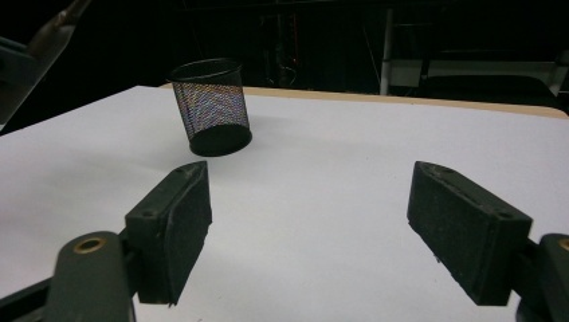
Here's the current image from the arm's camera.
Give me the longest visible dimension of the cup at x=205, y=79.
(a) 5.0 inches
(b) 3.3 inches
(c) 2.2 inches
a
Hey, how wide's the cup at x=205, y=79?
(a) 0.9 inches
(b) 5.6 inches
(c) 1.6 inches
(d) 3.0 inches
d
So how far away from us is the cup at x=205, y=79 in this picture?
(a) 22.6 inches
(b) 12.1 inches
b
